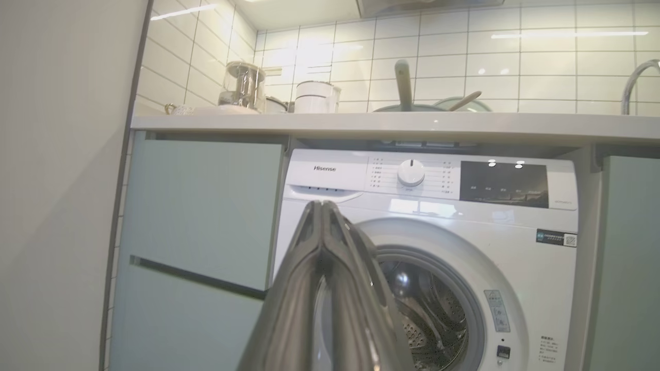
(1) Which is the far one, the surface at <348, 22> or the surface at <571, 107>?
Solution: The surface at <348, 22>.
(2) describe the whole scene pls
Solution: A white front-loader sits under a pale countertop between light blue-green cabinet fronts, with a white tiled wall behind. Some kitchenware, including a pan with its handle sticking up, is on the counter, and part of a tap shows at the right. The closed jaws of a shiny dark gripper reach up from the bottom of the frame.
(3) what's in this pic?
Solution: A dark metallic gripper in front of a white front-load washing machine built in under a kitchen counter.
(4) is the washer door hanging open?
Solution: No, the door is shut.
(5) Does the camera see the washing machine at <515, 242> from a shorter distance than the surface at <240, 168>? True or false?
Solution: True.
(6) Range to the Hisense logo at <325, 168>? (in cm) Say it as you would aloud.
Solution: Fifty-eight centimetres.
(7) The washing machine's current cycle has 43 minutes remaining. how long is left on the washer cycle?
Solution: There are 43 minutes left on the cycle.
